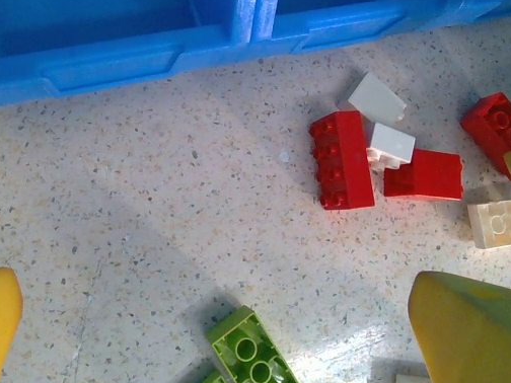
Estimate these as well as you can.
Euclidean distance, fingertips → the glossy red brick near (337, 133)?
0.188 m

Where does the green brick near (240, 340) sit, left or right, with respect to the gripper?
right

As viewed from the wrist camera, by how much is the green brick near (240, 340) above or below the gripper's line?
down: 0.131 m

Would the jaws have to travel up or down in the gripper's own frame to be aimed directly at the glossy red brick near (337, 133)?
down

